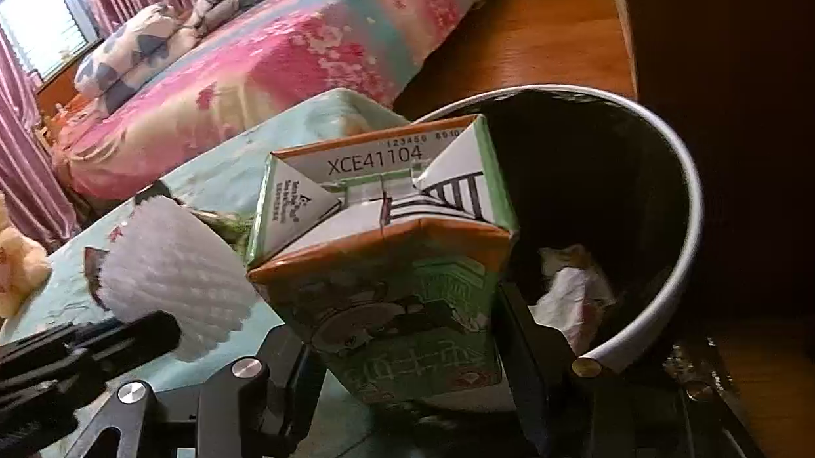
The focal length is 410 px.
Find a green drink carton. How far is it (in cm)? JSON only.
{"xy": [383, 238], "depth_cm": 7.0}
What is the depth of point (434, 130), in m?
0.087
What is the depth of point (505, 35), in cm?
141.7
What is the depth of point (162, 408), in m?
0.065
